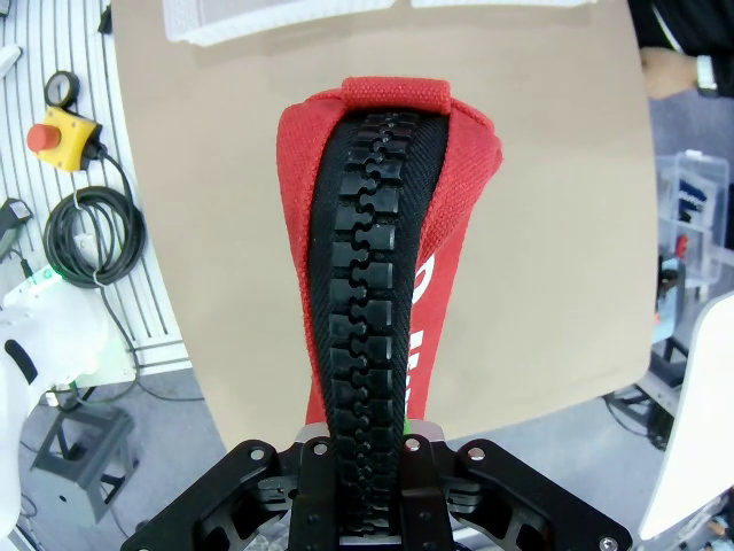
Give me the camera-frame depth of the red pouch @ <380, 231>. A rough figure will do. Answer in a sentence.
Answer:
I'd say 8 centimeters.
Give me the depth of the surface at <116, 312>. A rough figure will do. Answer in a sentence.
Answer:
I'd say 55 centimeters.
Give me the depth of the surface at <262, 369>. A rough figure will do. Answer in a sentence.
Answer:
I'd say 45 centimeters.
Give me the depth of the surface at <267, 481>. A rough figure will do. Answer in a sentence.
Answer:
I'd say 10 centimeters.
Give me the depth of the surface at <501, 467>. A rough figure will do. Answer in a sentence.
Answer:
I'd say 10 centimeters.
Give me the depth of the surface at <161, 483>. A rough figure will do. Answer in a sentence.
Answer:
I'd say 153 centimeters.
